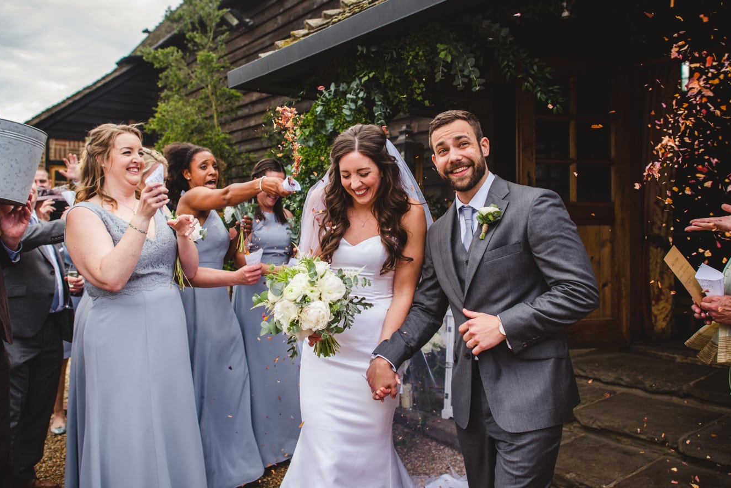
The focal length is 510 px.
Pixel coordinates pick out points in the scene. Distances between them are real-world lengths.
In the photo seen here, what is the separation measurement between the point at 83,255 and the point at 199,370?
5.38ft

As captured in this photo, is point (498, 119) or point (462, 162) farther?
point (498, 119)

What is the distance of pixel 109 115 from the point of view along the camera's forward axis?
14797mm

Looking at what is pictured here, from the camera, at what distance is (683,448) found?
3.60 m

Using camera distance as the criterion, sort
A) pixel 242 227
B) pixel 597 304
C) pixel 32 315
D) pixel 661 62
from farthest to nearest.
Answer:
pixel 661 62
pixel 242 227
pixel 32 315
pixel 597 304

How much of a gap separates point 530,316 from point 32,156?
2373 millimetres

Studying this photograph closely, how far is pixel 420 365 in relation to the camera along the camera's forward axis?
4354mm

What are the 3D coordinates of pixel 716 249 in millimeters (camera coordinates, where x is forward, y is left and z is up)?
(4531, -3101, -43)

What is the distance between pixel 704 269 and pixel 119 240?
9.55ft

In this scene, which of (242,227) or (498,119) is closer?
(242,227)

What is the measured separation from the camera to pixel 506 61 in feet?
12.0

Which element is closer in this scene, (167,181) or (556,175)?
(167,181)

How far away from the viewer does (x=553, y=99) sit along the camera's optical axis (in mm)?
3562

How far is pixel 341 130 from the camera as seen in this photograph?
160 inches

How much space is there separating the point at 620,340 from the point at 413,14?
4.30m

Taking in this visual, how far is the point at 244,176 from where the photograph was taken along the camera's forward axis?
1078 centimetres

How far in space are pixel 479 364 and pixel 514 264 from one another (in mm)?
465

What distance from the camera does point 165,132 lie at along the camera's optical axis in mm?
11277

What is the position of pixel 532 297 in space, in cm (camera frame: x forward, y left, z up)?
(220, -72, -23)

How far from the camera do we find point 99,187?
114 inches

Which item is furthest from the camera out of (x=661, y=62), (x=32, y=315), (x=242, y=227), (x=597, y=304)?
(x=661, y=62)

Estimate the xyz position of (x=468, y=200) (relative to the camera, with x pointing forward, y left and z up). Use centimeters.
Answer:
(240, -48, 21)

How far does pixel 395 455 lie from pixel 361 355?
556mm
